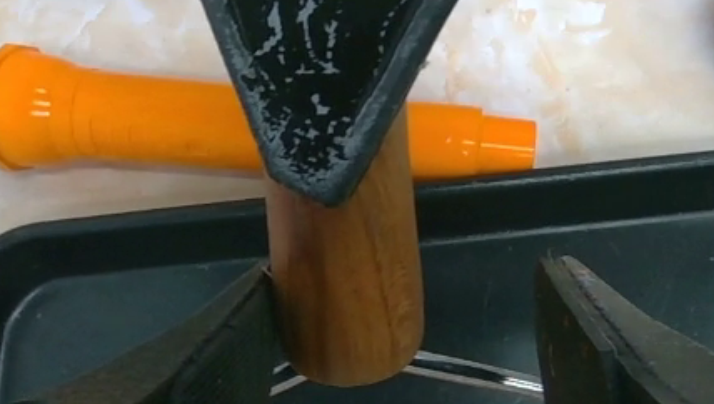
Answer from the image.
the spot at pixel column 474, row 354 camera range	10.1 in
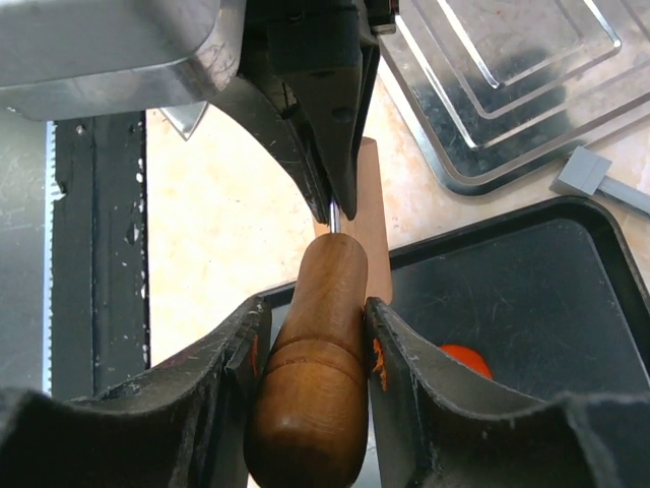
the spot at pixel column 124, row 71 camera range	2.5 in
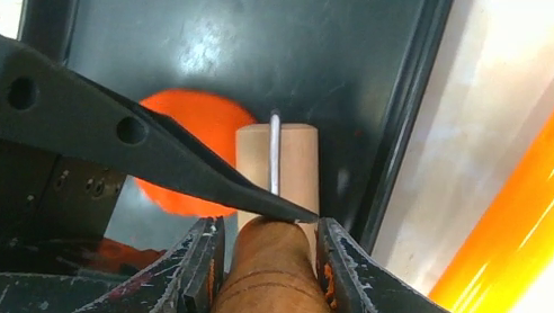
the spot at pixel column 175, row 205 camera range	11.2 in
